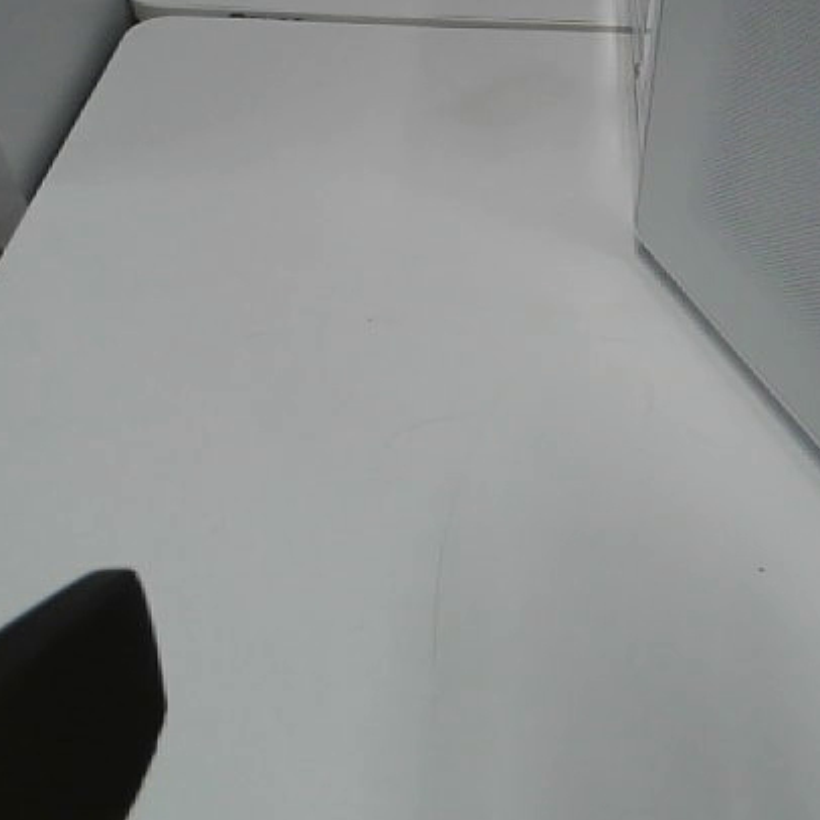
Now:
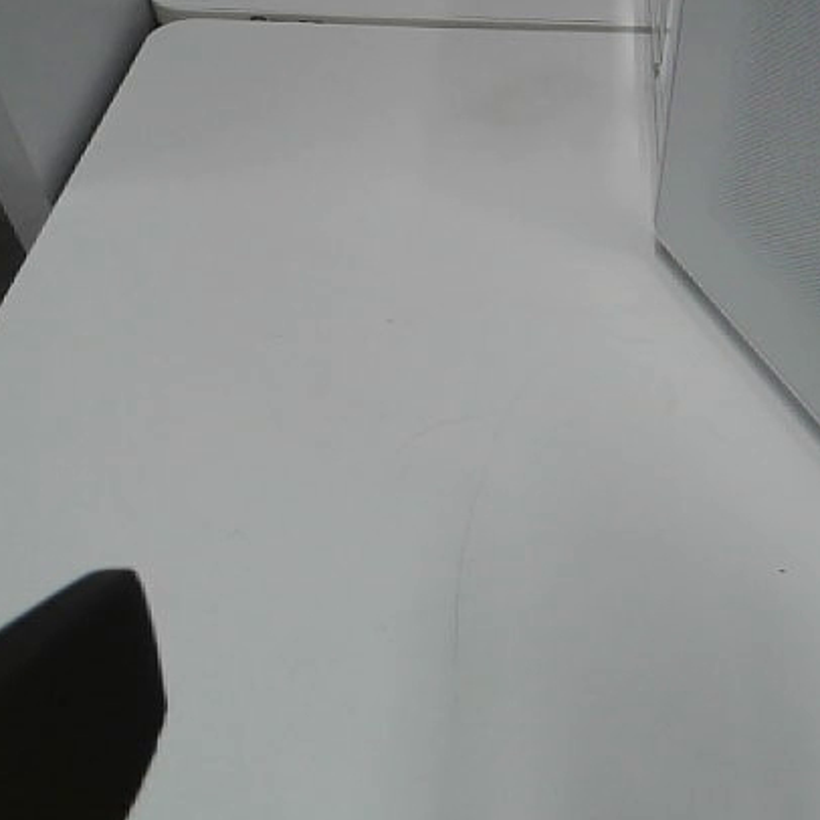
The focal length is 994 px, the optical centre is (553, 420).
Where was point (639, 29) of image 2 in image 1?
[619, 29]
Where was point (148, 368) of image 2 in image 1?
[125, 367]
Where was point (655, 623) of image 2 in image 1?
[636, 622]
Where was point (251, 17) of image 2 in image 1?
[230, 14]
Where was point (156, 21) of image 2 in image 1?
[134, 18]
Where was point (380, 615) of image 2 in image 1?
[360, 615]
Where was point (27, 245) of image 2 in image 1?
[2, 242]
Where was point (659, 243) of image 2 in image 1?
[640, 244]
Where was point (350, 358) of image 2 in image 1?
[330, 357]
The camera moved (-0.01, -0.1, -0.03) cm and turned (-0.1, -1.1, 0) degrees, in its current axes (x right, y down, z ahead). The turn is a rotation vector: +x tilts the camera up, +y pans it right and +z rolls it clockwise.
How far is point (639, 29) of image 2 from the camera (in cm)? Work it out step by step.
In image 1: (619, 29)
Lens distortion: small
Without the rotation = (619, 29) rotated by (0.1, 1.1, 0) degrees = (638, 26)
Disparity in y = 26 - 29 = -3 px, too small to triangulate
Depth ≈ 69.3 cm
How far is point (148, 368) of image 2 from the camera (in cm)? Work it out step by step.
In image 1: (125, 367)
Lens distortion: small
Without the rotation = (125, 367) rotated by (0.1, 1.1, 0) degrees = (147, 366)
Disparity in y = 366 - 368 = -2 px, too small to triangulate
Depth ≈ 48.0 cm
